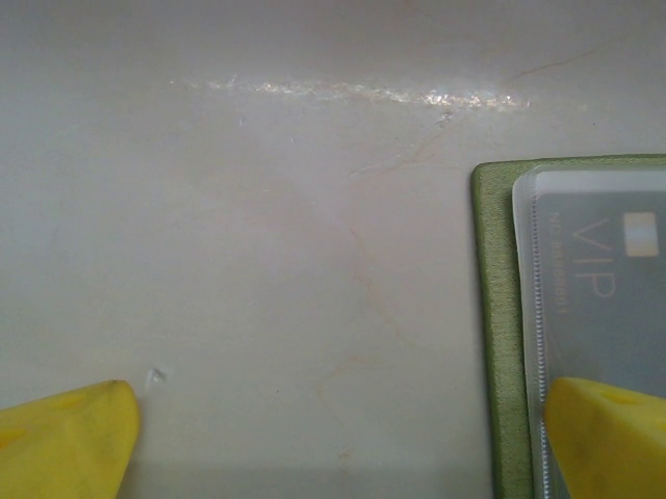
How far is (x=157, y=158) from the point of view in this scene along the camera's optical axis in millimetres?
106

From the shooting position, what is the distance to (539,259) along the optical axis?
0.106 meters

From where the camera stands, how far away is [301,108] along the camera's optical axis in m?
0.110

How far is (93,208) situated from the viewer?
0.341ft

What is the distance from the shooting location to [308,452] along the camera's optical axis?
0.100m

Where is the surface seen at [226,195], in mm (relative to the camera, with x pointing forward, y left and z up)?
(106, 28, 14)

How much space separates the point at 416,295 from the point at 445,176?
0.033 meters

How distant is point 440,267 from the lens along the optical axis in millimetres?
107

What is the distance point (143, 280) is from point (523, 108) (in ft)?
0.369

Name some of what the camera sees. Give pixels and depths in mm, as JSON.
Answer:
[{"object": "wallet", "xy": [497, 312], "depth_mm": 105}]

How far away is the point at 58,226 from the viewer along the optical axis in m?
0.103

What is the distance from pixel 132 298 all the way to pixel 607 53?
0.486 ft

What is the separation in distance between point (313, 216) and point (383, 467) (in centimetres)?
6.5

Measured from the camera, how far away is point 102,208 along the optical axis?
0.104 meters

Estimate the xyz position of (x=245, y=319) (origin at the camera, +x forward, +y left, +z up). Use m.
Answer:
(0.103, 0.022, -0.018)
